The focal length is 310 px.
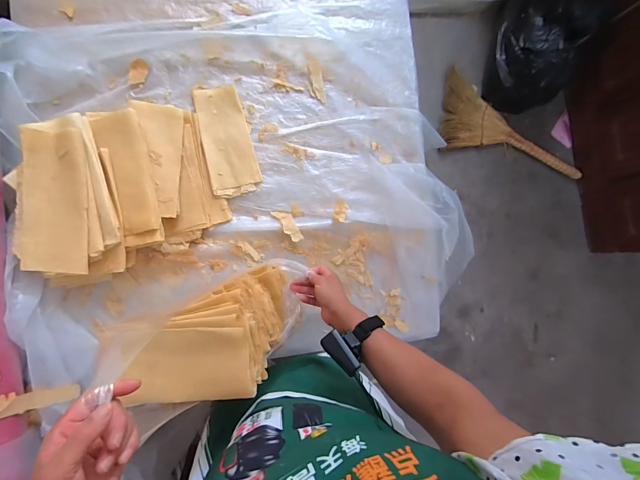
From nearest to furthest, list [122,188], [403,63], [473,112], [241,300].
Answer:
[241,300] → [122,188] → [403,63] → [473,112]

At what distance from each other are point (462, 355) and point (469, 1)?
1.610m

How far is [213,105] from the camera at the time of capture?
0.763m

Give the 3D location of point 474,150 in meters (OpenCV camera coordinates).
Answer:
(0.709, -0.407, 1.409)

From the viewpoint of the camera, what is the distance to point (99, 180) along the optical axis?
0.631 metres

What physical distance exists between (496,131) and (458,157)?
0.220 m

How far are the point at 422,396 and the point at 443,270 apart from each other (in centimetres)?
51.7

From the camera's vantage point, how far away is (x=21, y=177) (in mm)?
601

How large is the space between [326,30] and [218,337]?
79.6cm

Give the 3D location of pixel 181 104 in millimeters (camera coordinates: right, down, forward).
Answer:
(-346, -337, 769)

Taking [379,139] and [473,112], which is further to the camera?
[473,112]

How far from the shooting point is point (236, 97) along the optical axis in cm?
77.3

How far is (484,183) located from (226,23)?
121.5 cm

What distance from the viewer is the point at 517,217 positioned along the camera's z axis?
1.428 meters

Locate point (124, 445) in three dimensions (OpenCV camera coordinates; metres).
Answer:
(-0.198, 0.207, 0.312)

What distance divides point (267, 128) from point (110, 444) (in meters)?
0.695

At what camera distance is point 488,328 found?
1408 millimetres

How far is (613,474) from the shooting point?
19.9 cm

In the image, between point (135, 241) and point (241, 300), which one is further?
point (135, 241)

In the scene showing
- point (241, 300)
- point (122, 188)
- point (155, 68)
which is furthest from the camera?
point (155, 68)

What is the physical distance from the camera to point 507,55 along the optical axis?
1321 mm

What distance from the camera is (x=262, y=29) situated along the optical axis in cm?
78.3

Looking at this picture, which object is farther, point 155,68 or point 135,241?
point 155,68
